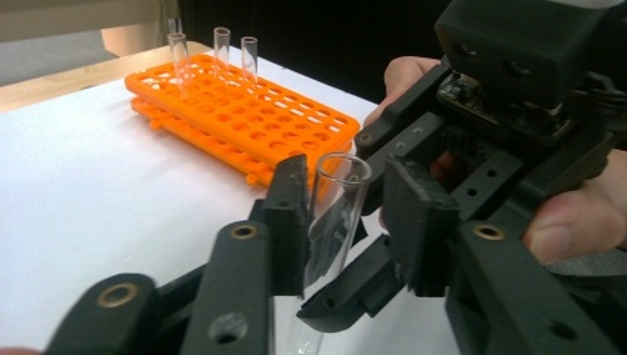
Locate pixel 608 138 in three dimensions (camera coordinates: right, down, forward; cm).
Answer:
(9.7, -1.3, 10.4)

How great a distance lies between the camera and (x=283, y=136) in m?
0.318

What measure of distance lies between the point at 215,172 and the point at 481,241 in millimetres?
298

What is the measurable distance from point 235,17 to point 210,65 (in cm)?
105.1

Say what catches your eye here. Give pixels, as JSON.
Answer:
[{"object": "glass tube", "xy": [333, 215]}]

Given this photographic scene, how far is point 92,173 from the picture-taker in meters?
0.300

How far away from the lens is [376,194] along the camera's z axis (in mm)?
132

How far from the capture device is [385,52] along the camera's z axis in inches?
39.86

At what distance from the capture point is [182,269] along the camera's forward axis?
0.242 m

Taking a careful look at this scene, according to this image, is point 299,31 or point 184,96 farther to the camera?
point 299,31

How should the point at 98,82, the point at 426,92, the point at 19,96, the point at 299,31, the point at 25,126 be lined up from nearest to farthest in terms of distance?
the point at 426,92, the point at 25,126, the point at 19,96, the point at 98,82, the point at 299,31

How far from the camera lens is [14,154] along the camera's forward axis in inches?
11.88

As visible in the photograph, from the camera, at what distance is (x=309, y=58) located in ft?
3.909

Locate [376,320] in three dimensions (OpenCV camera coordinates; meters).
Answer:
(0.046, 0.105, 0.237)

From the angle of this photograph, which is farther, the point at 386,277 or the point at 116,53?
the point at 116,53

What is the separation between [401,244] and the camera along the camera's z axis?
0.083 metres

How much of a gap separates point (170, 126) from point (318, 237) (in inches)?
11.88

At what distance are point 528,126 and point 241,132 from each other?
0.244m
